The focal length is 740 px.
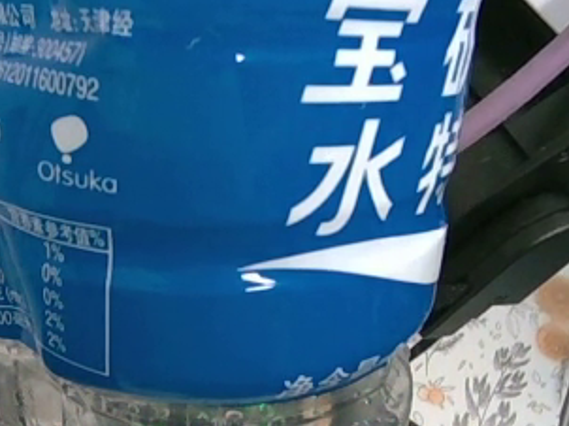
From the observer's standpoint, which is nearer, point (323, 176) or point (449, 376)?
point (323, 176)

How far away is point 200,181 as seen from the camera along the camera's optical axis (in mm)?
60

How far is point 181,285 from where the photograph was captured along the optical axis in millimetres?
63

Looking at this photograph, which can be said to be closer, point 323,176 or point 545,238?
point 323,176

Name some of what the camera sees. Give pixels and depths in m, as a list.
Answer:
- blue-labelled bottle (178, 129): 0.059 m

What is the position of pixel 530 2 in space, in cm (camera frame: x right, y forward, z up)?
(6.6, 22.3, 5.7)

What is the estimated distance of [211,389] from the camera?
6.7cm

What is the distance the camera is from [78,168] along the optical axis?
0.061 metres

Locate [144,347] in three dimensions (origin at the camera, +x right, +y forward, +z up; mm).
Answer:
(-13, 66, -12)

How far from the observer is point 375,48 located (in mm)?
63

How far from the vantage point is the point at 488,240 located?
21.7 centimetres

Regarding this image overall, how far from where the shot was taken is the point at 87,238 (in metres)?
0.063

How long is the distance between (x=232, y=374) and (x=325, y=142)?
0.87 inches

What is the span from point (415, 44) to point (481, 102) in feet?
0.493

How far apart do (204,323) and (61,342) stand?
16mm

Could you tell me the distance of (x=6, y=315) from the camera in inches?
2.92

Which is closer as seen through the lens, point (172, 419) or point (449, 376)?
point (172, 419)
